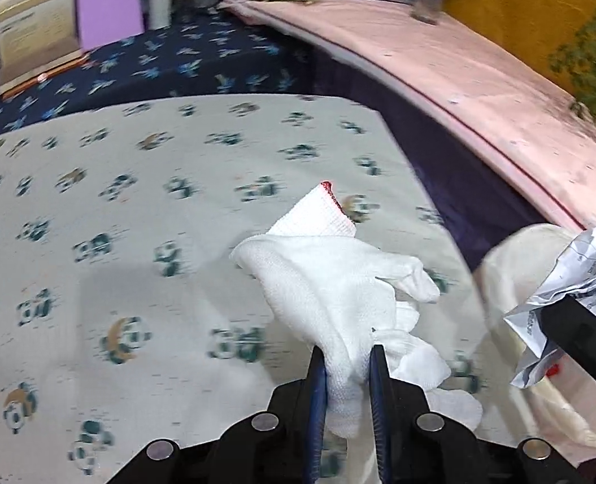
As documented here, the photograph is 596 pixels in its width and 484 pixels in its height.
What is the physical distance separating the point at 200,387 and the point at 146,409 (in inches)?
1.49

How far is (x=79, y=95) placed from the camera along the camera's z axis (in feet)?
1.585

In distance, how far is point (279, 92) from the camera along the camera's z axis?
0.756 meters

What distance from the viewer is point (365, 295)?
0.431ft

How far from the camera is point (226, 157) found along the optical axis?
334mm

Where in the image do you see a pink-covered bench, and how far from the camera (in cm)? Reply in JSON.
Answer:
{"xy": [516, 96], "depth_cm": 53.2}

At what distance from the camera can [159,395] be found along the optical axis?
186 millimetres

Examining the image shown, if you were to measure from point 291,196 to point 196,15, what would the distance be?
833mm

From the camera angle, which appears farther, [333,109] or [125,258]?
[333,109]

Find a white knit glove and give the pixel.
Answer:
[341, 288]

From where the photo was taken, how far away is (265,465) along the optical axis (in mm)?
64

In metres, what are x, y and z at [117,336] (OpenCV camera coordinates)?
(-0.124, 0.061, 0.206)

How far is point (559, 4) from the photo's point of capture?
0.591m

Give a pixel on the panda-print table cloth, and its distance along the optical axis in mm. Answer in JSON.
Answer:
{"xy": [64, 238], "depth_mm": 255}

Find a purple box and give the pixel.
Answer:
(109, 6)

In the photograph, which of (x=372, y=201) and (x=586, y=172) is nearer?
(x=372, y=201)

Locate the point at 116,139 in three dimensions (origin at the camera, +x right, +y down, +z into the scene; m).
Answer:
(-0.211, -0.119, 0.349)

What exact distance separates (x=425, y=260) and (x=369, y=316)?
165mm

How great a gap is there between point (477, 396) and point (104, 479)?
0.808ft

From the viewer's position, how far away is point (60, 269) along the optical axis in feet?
0.768

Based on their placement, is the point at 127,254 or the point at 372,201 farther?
the point at 372,201
